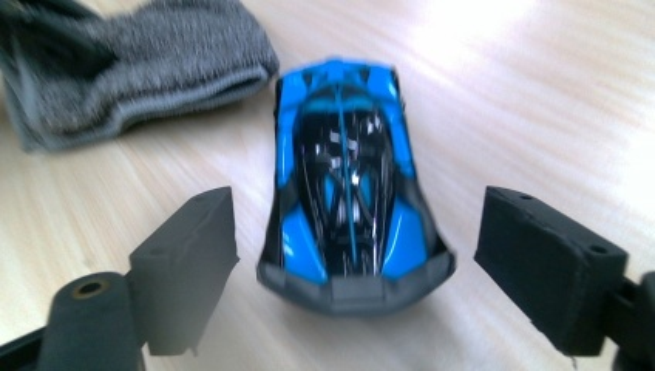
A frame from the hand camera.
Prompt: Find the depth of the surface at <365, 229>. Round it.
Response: around 13 cm

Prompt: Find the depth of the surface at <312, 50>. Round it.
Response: around 24 cm

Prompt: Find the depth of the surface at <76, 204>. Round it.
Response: around 18 cm

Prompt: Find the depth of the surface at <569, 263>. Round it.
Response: around 6 cm

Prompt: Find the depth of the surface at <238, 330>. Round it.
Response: around 14 cm

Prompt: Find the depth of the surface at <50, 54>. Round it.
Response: around 18 cm

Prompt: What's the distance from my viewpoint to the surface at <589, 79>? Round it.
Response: around 20 cm

